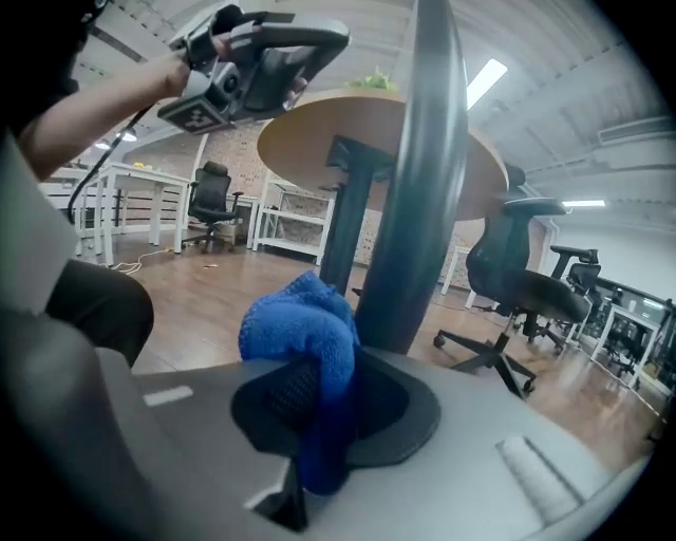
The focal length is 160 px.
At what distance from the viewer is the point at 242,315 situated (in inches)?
27.25

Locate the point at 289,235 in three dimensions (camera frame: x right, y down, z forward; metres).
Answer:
(-0.891, -0.570, 2.674)

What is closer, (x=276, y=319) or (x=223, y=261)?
(x=276, y=319)

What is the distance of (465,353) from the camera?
778 millimetres

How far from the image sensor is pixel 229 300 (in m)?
0.78

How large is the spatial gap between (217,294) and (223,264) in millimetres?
630

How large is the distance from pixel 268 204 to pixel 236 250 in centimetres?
107.5

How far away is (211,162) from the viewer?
1551 millimetres

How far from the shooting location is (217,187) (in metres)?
1.70

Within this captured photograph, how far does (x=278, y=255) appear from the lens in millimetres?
2181

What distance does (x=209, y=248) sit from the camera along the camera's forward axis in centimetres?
166.0

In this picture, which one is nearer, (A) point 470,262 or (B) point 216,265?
(A) point 470,262

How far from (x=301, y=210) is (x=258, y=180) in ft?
3.35

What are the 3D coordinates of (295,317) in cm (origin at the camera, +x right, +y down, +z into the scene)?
(-2.6, 2.8, 8.7)

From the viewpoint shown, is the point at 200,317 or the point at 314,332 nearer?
the point at 314,332

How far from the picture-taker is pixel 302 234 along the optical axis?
267.2cm

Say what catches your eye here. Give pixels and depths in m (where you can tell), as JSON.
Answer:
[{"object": "cloth", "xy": [301, 338], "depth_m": 0.084}, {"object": "pole", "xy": [416, 180]}]

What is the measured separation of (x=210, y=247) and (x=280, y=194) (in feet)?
4.65
